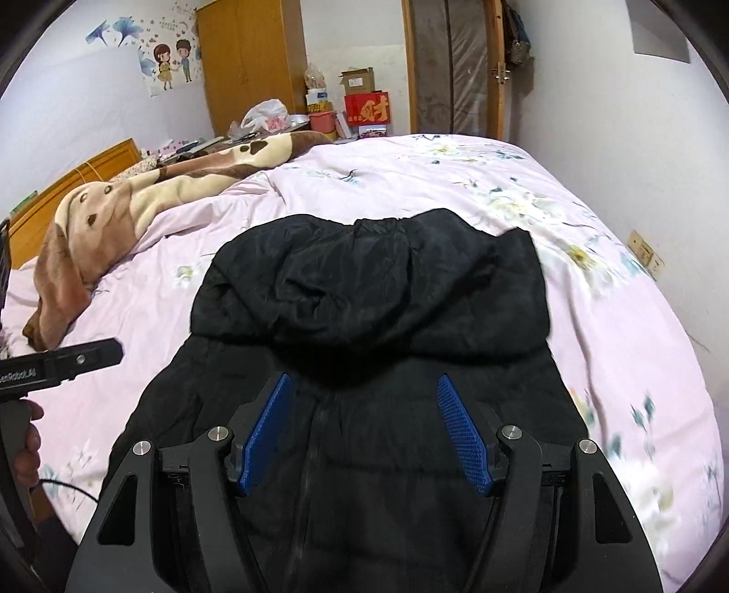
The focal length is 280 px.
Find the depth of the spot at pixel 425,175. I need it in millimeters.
about 689 mm
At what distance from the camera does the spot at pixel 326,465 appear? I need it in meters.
about 0.208 m
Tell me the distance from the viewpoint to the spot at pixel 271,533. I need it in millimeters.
about 166 mm
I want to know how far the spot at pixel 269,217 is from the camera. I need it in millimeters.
about 606 mm
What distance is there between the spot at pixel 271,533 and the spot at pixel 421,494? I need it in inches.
about 5.0 in
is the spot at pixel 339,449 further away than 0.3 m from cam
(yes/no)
no
